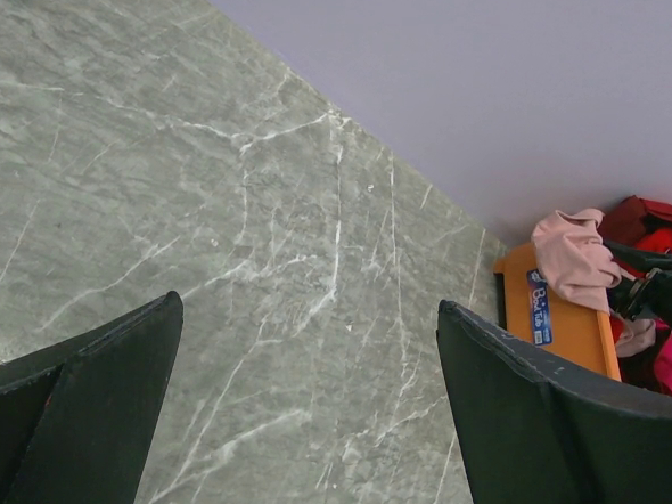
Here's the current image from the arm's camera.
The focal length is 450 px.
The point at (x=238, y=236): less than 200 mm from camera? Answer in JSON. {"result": false}
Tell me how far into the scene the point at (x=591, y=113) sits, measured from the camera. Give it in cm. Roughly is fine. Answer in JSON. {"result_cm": 56}
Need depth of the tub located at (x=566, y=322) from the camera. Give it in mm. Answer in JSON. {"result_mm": 606}
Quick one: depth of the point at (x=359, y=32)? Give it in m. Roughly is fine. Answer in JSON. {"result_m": 0.52}
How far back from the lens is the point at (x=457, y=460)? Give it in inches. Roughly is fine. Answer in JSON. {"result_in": 22}
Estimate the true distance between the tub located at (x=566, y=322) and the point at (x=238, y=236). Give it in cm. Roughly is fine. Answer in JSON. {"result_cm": 46}
